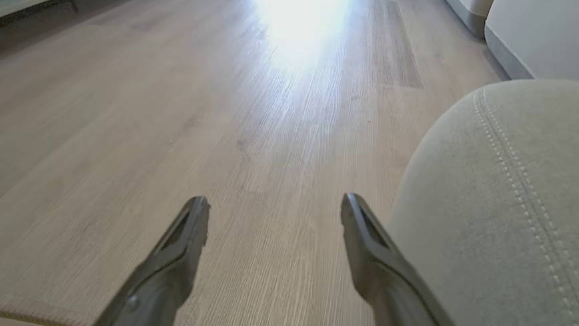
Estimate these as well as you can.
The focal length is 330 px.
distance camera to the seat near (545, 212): 195 millimeters
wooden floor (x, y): (245, 78)
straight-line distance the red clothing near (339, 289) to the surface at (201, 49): not in view
